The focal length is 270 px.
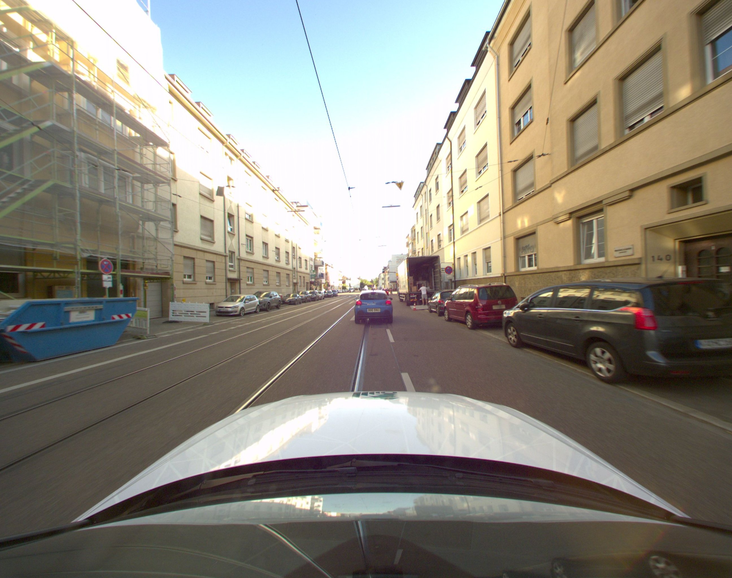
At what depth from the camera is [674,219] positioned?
263 inches

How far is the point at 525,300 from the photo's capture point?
6434 millimetres

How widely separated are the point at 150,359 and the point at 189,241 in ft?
49.5

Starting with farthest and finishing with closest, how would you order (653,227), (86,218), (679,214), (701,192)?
(86,218), (653,227), (679,214), (701,192)

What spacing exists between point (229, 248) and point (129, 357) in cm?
1934

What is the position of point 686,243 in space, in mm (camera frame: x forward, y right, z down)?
(6952, 8019, -1109)

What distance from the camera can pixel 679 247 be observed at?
7032mm

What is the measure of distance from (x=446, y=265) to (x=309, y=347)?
15150 mm

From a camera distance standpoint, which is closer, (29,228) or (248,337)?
(248,337)

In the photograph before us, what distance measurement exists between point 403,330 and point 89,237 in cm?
1438

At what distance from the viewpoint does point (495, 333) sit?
8.88 m

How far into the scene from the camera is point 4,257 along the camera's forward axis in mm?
9449

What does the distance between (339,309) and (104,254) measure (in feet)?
43.2

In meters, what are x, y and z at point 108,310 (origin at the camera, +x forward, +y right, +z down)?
(8.71, -8.36, 0.73)

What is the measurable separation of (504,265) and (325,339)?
11389 mm

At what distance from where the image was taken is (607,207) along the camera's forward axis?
8596 millimetres

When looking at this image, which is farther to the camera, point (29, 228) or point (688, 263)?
point (29, 228)

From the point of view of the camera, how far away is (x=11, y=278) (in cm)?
999

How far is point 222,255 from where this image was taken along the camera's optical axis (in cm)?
2290

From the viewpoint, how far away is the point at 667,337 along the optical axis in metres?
3.69

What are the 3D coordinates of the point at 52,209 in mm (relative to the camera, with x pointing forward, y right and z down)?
(10818, -12585, -3031)

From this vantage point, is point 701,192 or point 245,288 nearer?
point 701,192

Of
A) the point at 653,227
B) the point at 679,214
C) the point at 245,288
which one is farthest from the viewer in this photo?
the point at 245,288
